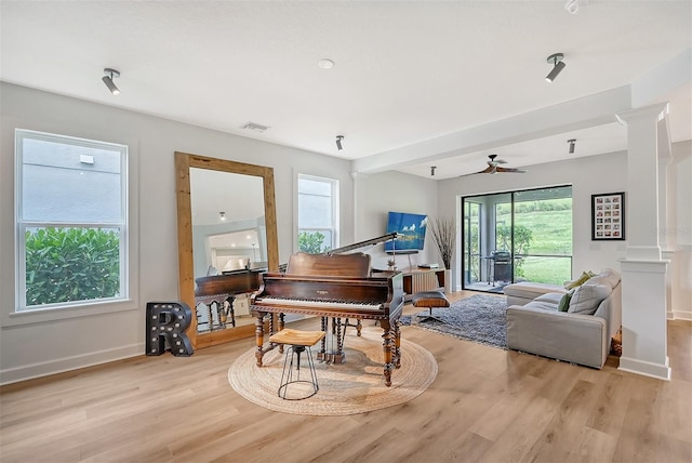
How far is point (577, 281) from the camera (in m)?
4.367
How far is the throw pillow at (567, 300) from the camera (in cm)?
361.4
